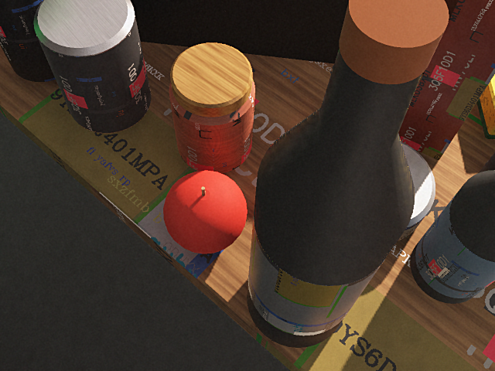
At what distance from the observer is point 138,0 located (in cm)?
50.2

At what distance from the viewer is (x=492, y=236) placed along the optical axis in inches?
13.37

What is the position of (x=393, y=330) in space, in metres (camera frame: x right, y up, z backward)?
(0.110, -0.109, -0.427)

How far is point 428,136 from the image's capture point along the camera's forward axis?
1.565 feet

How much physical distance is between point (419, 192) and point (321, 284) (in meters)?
0.190

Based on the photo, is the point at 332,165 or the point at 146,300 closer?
the point at 332,165

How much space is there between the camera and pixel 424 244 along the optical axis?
16.50 inches

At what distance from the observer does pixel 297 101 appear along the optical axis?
522 mm

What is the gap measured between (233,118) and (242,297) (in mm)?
137

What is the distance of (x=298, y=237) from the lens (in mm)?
252

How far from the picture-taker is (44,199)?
1.352m

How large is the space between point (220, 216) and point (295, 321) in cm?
9.6

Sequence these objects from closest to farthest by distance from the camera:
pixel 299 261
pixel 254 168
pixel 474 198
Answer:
pixel 299 261 → pixel 474 198 → pixel 254 168

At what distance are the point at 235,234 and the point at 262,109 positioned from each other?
145mm

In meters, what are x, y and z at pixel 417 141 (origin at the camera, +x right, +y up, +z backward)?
(0.147, 0.038, -0.490)

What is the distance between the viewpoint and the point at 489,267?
1.196ft

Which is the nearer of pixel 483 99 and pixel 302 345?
pixel 302 345
